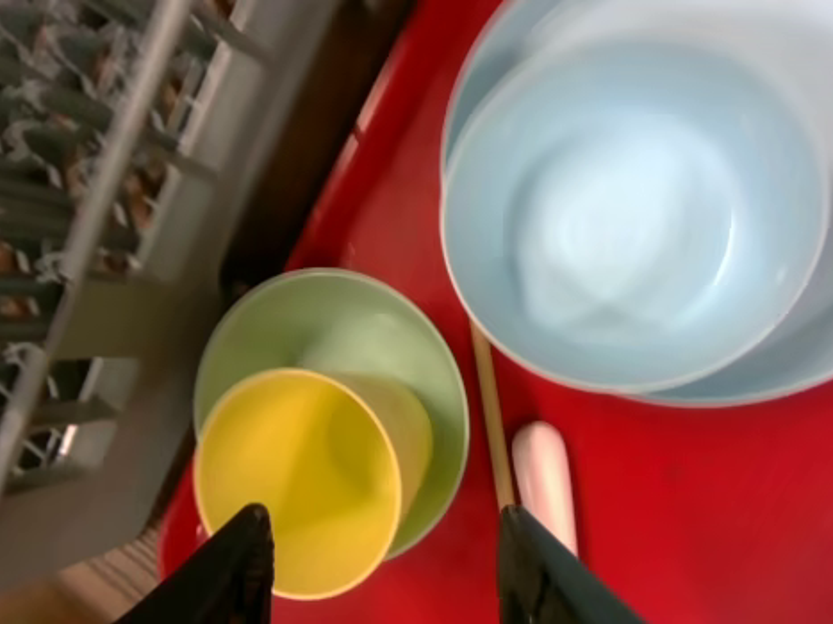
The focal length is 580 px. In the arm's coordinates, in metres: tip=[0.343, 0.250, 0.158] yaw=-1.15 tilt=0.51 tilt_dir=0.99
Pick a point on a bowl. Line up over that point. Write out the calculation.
Bowl: pixel (635, 207)
Spot straight below the gripper: (495, 400)
Error right in the image ≈ 0.056 m
Error up in the image ≈ 0.080 m
Image right, in the arm's axes = (cos(yaw), sin(yaw)) = (cos(-1.15), sin(-1.15)) = (0.408, -0.913)
Image up, in the arm's axes = (-sin(yaw), cos(yaw)) = (0.913, 0.408)
Move = error right × image right + error up × image up = 0.056 × (0.408, -0.913) + 0.080 × (0.913, 0.408) = (0.096, -0.018) m
Goal = tip + move = (0.343, 0.250) + (0.096, -0.018) = (0.439, 0.232) m
Distance to move = √(0.096² + (-0.018)²) = 0.098 m
Lined up already (within 0.02 m)? 0.098 ≥ 0.02, so no
